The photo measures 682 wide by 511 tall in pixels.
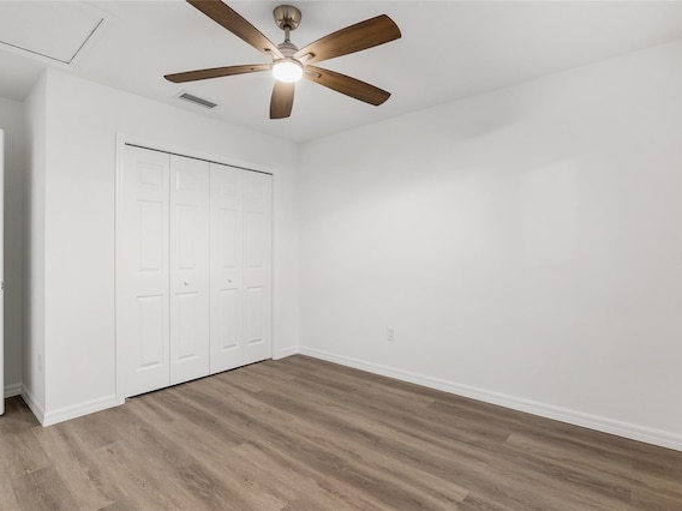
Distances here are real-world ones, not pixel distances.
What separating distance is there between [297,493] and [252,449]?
0.52 meters

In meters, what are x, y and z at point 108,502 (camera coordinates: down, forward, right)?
(1.19, 1.77, -1.13)

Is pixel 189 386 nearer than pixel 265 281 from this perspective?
Yes

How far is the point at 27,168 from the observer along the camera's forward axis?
117 inches

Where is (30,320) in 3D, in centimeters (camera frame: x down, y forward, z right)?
(51, 285, -242)

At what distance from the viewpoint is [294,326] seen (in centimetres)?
440

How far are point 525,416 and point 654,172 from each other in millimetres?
1877

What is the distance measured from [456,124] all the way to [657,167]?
1.44 m

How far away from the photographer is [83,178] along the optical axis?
2.75 m

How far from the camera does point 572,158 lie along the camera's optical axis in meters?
2.62

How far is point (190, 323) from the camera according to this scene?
3460mm

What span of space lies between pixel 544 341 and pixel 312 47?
253 centimetres

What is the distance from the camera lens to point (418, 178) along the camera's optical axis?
11.2 ft

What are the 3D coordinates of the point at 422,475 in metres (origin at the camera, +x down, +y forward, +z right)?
(1.20, 2.00, 0.44)

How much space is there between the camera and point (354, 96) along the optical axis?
7.83 feet

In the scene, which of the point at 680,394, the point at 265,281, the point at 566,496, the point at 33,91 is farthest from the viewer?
the point at 265,281

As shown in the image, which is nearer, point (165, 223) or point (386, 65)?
point (386, 65)

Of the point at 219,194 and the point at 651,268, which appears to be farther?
the point at 219,194

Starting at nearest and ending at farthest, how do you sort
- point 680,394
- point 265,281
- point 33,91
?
point 680,394 < point 33,91 < point 265,281

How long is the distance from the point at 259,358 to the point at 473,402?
2.24 metres

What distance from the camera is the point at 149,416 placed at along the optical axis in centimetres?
270

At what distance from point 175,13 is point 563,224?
2826 mm

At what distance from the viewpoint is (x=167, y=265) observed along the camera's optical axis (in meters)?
3.28
